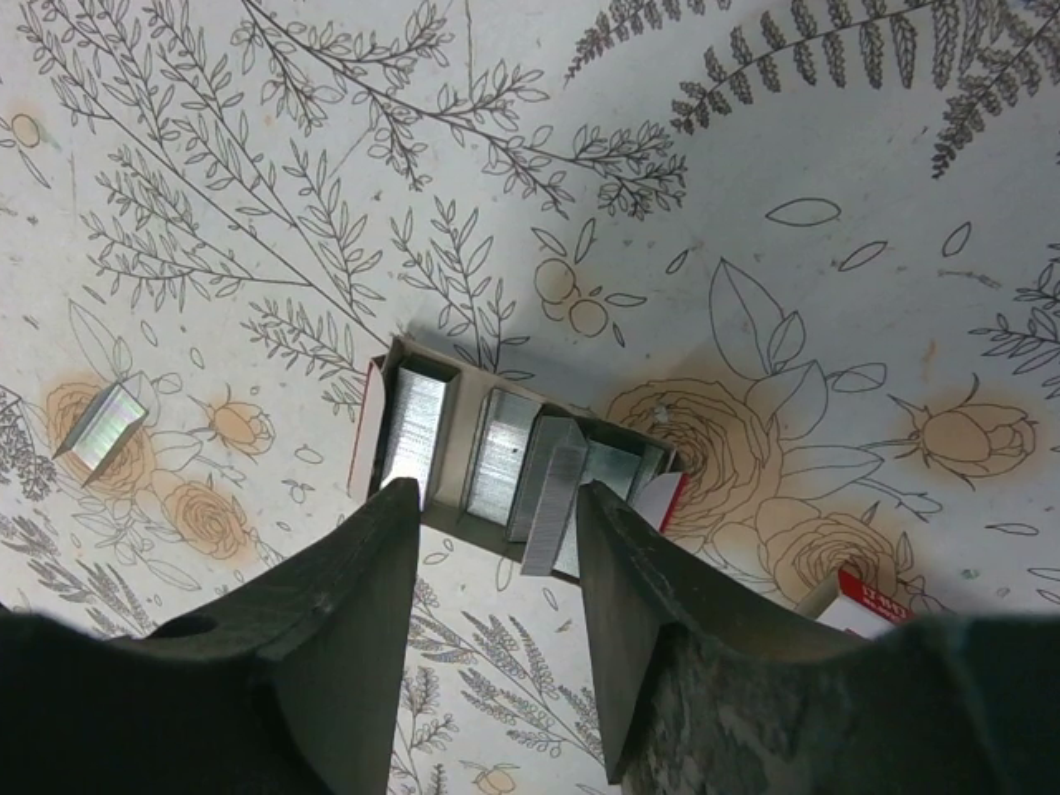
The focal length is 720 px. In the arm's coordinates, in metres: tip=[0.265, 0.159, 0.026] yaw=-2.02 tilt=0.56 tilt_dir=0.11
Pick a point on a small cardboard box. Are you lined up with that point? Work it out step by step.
Small cardboard box: at (448, 517)
Where the gripper would land: (515, 464)
Error right in the picture ~ -0.017 m
Error up in the picture ~ -0.018 m
Picture right, in the arm's axes = (cos(yaw), sin(yaw)) = (cos(-2.02), sin(-2.02)) = (-0.434, -0.901)
Picture up, in the arm's axes = (-sin(yaw), cos(yaw)) = (0.901, -0.434)
Move = error right * picture right + error up * picture up = -0.017 * (-0.434, -0.901) + (-0.018) * (0.901, -0.434) = (-0.009, 0.023) m
Target = tip + move = (0.265, 0.159) + (-0.009, 0.023) = (0.256, 0.182) m
Length of the move = sqrt((-0.009)**2 + 0.023**2) = 0.025 m
Lined up (within 0.02 m)? 0.025 >= 0.02, so no
